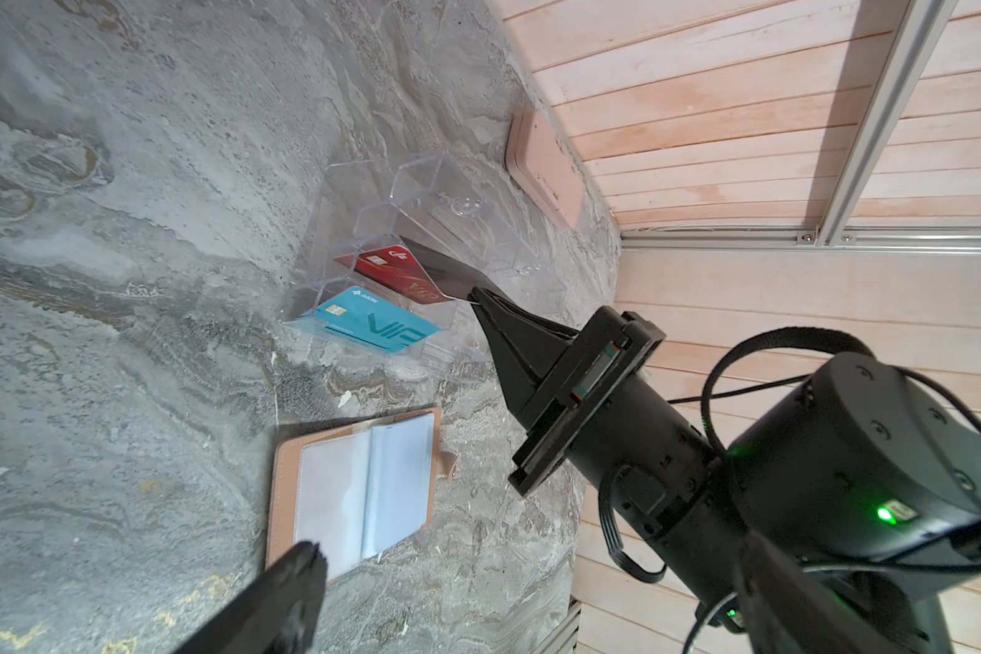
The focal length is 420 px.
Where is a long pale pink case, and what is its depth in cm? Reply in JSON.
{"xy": [543, 169], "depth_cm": 47.7}
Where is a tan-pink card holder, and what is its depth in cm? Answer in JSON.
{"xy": [356, 490], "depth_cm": 30.4}
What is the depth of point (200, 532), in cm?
22.8
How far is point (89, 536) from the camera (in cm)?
18.7
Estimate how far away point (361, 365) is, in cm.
31.4
